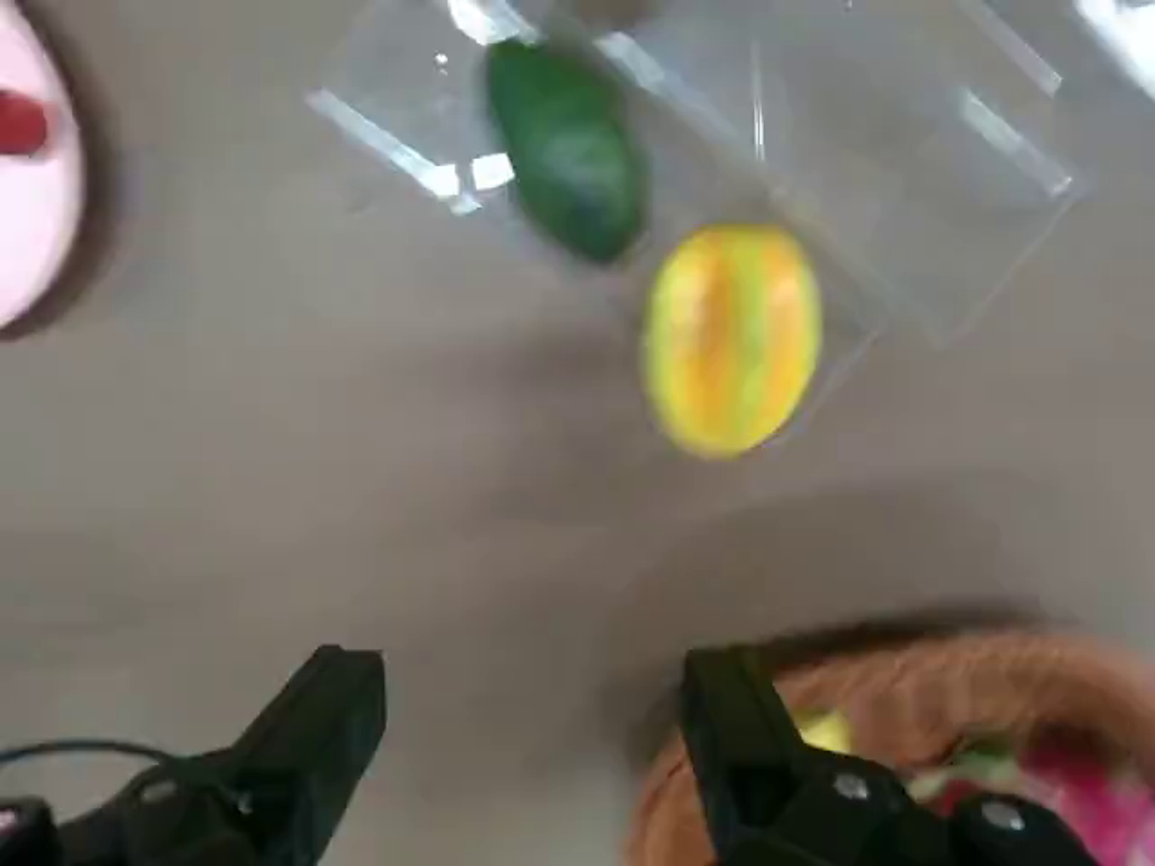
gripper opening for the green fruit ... 5 centimetres
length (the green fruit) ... 9 centimetres
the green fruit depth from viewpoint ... 27 centimetres
